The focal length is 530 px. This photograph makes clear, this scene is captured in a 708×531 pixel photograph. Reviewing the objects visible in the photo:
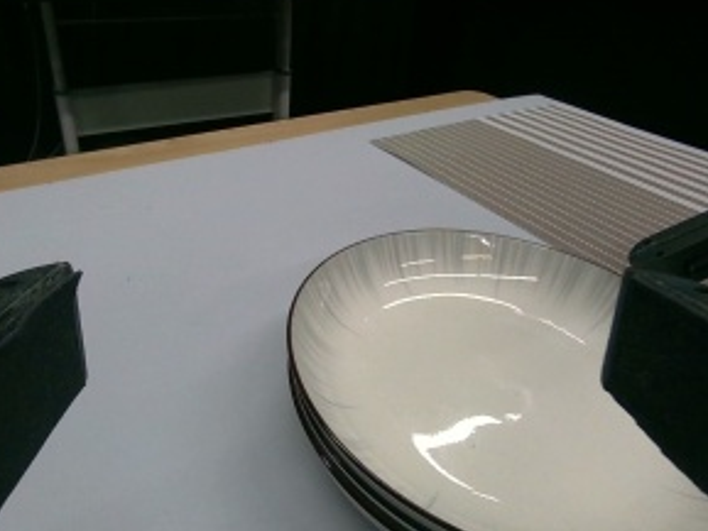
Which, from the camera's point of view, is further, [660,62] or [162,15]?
[162,15]

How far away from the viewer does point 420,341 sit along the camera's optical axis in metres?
0.269

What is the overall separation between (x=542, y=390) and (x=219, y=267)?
192 millimetres

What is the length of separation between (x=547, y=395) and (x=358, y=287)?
3.92 inches

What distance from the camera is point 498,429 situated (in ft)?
0.771

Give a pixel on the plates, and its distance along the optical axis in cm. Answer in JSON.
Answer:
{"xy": [456, 356], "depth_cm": 26.7}

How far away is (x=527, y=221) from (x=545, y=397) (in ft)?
0.629

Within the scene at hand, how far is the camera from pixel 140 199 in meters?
0.389

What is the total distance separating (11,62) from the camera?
4.665ft

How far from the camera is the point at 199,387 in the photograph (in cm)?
24.6

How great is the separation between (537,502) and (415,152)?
0.358 metres

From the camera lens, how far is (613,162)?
529 mm

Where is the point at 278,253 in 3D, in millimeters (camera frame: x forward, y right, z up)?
(347, -51, 8)

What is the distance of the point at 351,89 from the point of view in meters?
1.913

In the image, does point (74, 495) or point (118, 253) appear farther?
point (118, 253)

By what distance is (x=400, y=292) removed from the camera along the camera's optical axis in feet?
0.942

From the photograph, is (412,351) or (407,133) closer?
(412,351)

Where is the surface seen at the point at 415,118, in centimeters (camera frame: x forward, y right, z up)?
(58.9, 6.5, 16.0)
